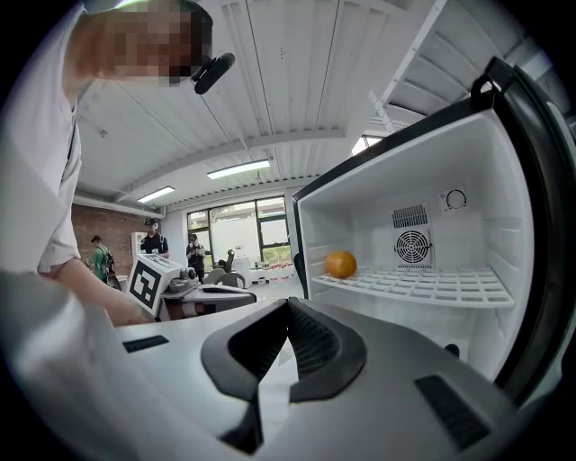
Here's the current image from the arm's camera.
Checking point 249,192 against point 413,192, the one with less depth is point 413,192.
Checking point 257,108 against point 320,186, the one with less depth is point 320,186.
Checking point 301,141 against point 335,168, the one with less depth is point 335,168.
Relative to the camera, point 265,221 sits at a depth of 12 ft.
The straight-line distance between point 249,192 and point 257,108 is 8 ft.
